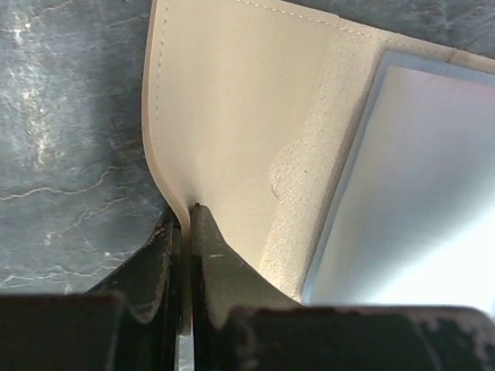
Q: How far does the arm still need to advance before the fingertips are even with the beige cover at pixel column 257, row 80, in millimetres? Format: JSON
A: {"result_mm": 29}
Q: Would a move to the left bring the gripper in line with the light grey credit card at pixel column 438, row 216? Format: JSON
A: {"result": false}
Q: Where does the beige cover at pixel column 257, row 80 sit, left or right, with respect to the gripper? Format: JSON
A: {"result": "right"}
